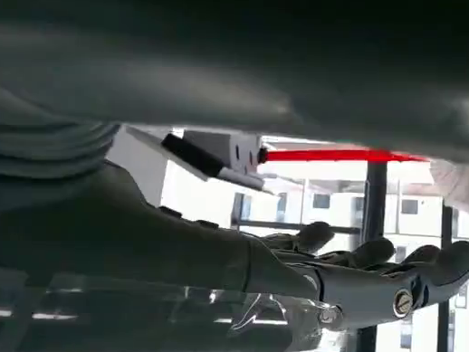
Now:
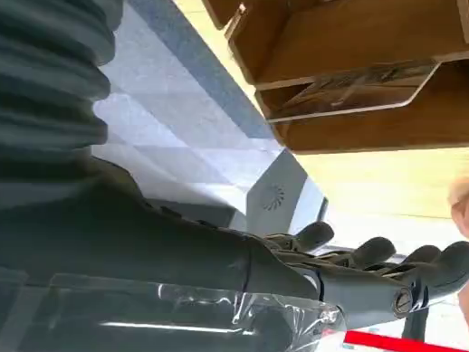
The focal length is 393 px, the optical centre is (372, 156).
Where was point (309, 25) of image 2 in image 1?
out of view
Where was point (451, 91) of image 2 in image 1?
out of view
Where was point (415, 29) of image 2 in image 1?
out of view
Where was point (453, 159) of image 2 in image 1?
out of view
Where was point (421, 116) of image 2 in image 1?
out of view
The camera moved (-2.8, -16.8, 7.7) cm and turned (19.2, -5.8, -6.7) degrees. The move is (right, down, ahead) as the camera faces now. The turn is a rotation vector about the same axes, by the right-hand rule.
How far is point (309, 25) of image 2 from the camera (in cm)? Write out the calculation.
Match in image 1: out of view, so can't triangulate
Depth by eye ≈ 18.8 cm
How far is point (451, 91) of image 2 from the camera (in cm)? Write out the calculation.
Match in image 1: out of view, so can't triangulate
Depth by eye ≈ 16.6 cm
